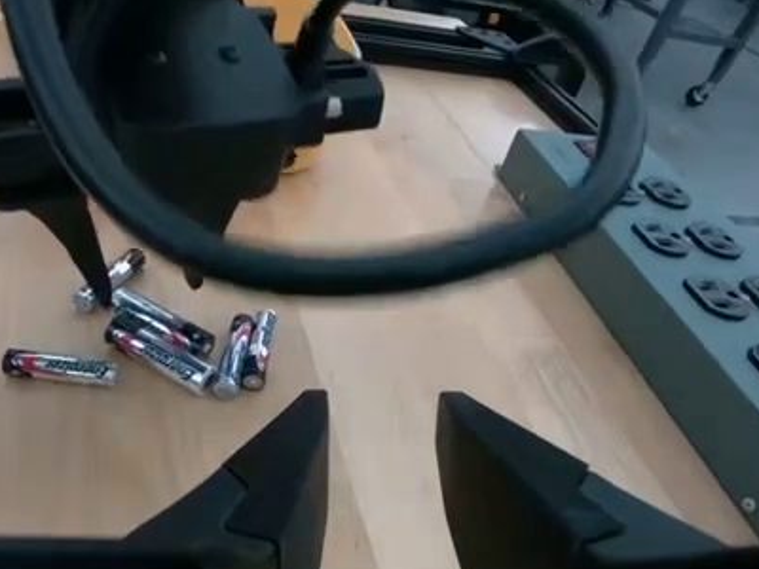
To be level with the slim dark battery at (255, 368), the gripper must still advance 13.8 cm.
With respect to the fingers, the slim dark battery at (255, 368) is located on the left.
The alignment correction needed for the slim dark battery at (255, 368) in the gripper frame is 4.2 cm to the left and 6.0 cm down.
